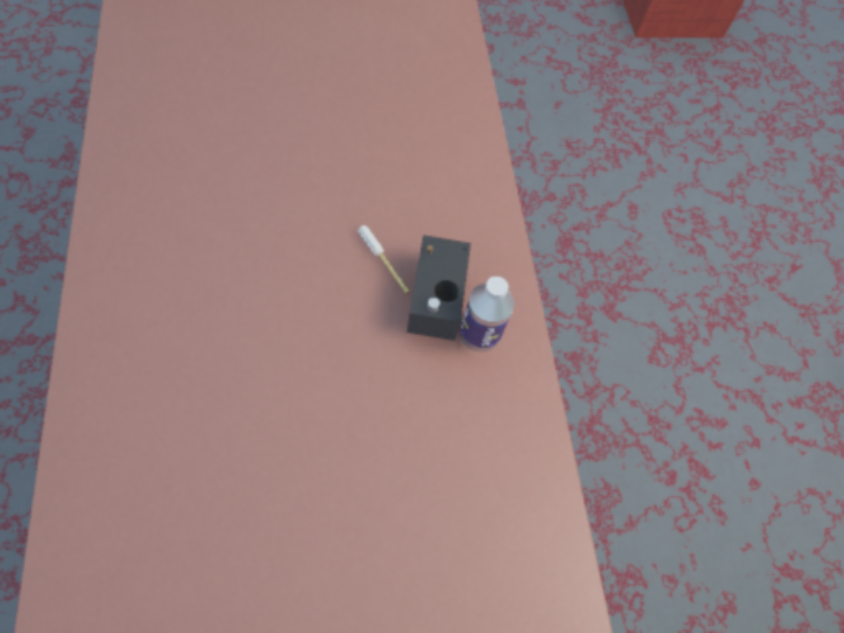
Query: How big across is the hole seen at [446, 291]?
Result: 4 centimeters.
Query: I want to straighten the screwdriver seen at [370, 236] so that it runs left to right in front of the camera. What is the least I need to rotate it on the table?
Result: 57 degrees.
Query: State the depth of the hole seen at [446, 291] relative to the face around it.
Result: 4 centimeters.
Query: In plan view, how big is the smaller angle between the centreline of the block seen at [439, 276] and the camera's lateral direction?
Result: 82 degrees.
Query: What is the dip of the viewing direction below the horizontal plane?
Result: 61 degrees.
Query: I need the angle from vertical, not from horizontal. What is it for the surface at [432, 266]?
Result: 90 degrees.
